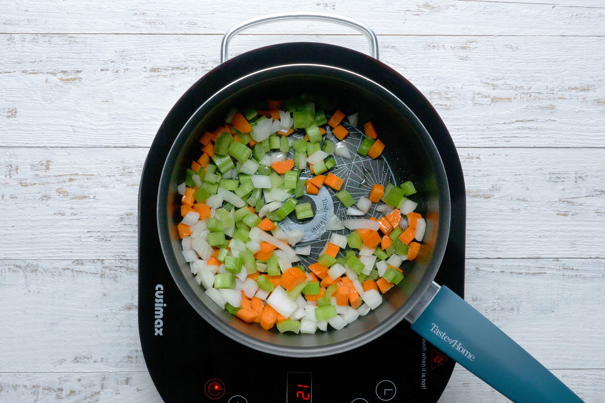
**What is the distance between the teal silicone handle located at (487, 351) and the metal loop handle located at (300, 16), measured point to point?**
268 mm

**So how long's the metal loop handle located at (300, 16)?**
111 mm

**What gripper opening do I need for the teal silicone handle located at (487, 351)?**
33 mm

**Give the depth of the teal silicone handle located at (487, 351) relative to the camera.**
297 mm

